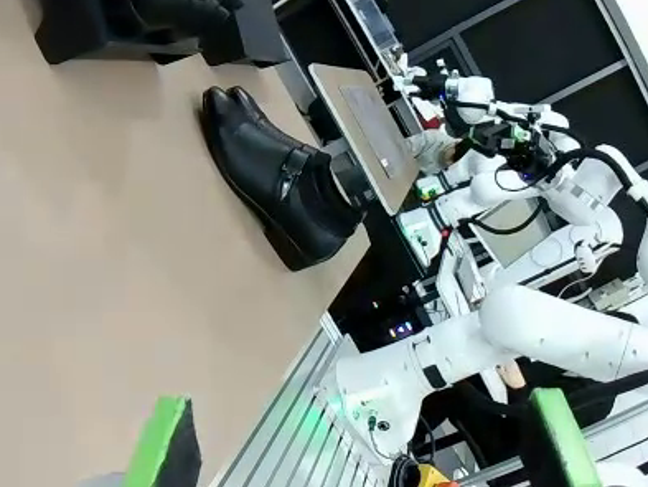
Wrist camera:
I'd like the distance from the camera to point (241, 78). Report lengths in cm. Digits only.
96.1
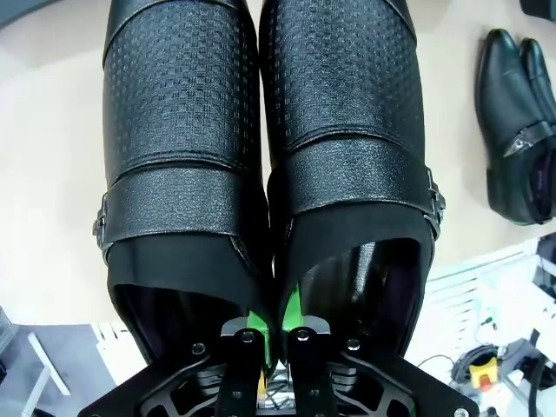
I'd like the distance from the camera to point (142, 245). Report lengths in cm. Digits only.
9.7
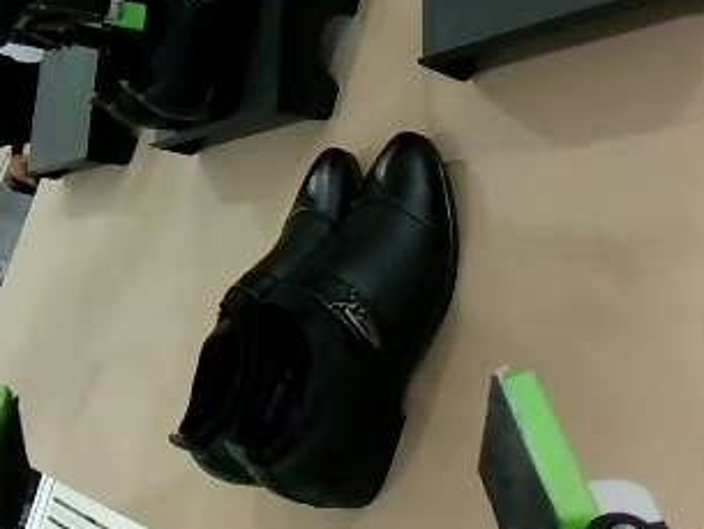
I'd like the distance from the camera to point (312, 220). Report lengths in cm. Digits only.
63.5
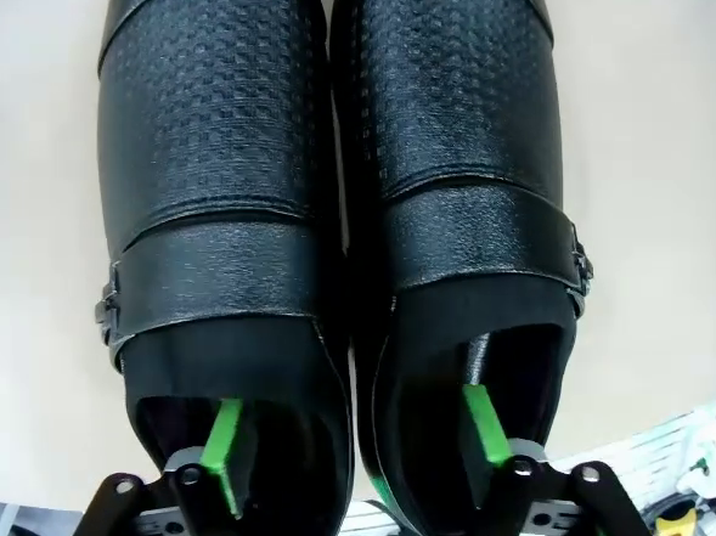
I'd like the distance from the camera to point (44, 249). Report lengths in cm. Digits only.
17.2
